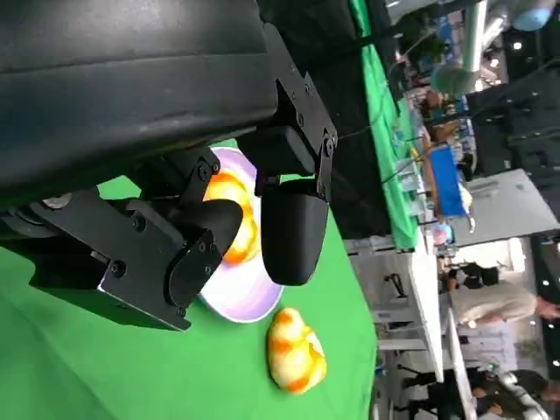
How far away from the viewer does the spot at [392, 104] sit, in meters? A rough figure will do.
around 1.26 meters
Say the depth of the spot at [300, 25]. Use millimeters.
around 922 millimeters
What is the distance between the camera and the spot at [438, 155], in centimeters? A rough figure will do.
around 114 centimeters
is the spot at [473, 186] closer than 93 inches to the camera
yes
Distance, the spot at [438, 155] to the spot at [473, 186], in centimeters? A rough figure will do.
around 65 centimeters
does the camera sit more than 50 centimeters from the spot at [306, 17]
yes
